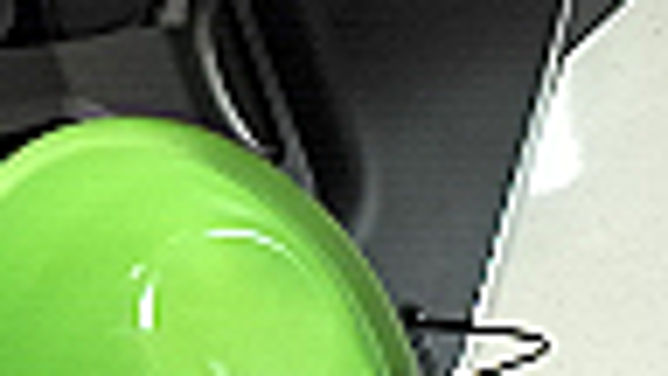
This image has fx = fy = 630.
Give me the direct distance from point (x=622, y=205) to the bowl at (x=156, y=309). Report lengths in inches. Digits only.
23.8

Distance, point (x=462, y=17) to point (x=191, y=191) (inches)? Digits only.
10.0

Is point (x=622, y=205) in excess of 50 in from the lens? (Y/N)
N.

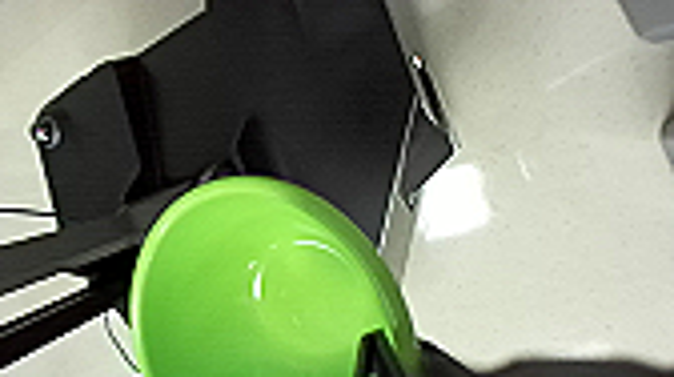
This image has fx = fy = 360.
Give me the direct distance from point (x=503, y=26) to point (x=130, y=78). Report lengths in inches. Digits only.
25.1

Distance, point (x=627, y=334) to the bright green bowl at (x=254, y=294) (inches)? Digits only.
30.5

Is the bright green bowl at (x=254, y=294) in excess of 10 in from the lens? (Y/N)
N.

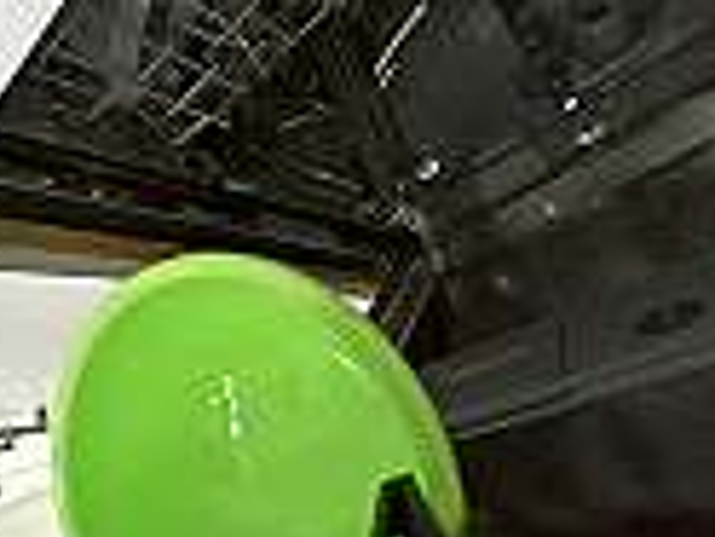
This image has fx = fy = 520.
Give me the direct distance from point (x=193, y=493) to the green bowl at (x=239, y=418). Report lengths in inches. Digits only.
1.1

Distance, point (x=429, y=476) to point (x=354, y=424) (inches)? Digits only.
1.8

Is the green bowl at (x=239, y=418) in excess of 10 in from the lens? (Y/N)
N.

